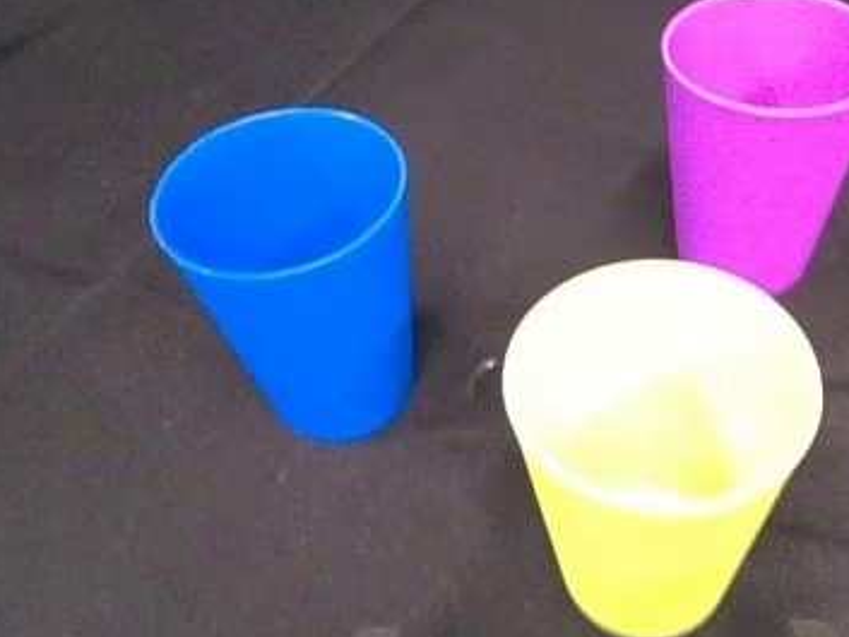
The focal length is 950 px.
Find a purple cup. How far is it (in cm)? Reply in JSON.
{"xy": [773, 70], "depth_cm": 30.0}
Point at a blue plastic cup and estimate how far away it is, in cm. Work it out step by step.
Position in the image: (280, 212)
Edge pixels: (275, 112), (288, 421)
Span in the image = √((288 - 275)² + (421 - 112)²) = 309 px
True span ≈ 8.7 cm
Distance from the camera = focal length × true span / span in the image = 950 × 8.7 / 309 = 26.7 cm
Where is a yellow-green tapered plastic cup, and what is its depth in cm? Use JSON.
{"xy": [660, 380], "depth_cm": 22.9}
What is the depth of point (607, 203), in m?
0.347
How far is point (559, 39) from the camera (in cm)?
41.6
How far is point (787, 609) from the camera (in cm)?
24.4
